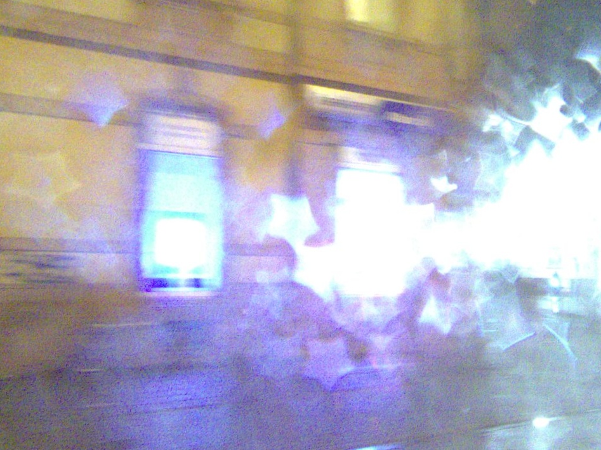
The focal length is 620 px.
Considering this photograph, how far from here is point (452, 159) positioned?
13.2m

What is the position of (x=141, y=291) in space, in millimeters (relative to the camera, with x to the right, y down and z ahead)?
(-2400, 985, 9949)

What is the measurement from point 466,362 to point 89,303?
557 cm

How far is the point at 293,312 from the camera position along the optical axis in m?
10.3

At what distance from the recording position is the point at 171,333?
9.92 meters

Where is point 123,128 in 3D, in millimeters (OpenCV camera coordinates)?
(-2571, -1354, 9782)

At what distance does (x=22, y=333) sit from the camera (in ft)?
29.3

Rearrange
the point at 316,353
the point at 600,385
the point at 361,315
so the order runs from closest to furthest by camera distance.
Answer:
the point at 600,385
the point at 316,353
the point at 361,315

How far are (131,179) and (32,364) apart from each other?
9.28ft

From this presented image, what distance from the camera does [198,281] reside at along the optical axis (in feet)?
34.0

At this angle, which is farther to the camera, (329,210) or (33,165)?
(329,210)

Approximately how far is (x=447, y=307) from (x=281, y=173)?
4.01m

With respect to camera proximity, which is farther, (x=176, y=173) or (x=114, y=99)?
(x=176, y=173)

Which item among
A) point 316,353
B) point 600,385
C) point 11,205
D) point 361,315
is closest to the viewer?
point 600,385

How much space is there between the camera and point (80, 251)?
31.0ft

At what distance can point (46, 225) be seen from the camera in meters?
9.31

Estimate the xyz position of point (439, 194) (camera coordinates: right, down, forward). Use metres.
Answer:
(2.67, -0.57, 11.82)

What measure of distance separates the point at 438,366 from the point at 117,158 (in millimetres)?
5612

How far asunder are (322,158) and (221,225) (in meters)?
2.06

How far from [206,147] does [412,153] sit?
378cm

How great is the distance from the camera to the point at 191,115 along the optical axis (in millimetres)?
10405

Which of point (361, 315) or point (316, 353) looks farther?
point (361, 315)

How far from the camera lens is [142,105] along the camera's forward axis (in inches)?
397
